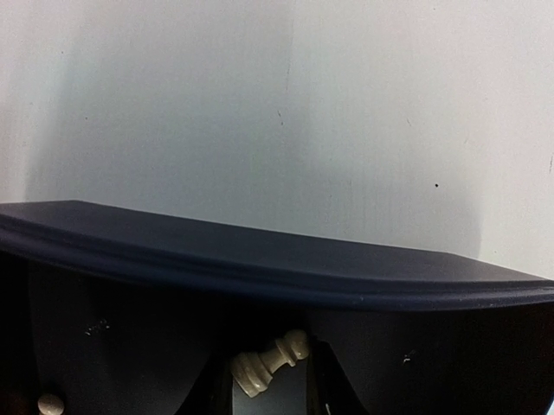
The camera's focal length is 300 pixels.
Q: Depth of point x=455, y=191 from the viewer?
A: around 10.9 centimeters
Q: Range to point x=54, y=165?
A: around 8.7 centimeters
Q: What's the distance to point x=433, y=117 from the camera position?
A: around 10.6 centimeters
Q: Estimate the camera's range to point x=134, y=102.
A: around 9.0 centimeters
Q: what is distance between point x=113, y=88 and point x=433, y=117
A: around 12.3 centimeters
Q: Work out how far point x=117, y=207 is from the camera's viewpoint.
A: around 9.1 centimeters
Q: Say the depth of point x=113, y=88.
A: around 8.9 centimeters
Q: Is point x=503, y=331 less than 5.5 centimeters from the camera? (yes/no)
A: no
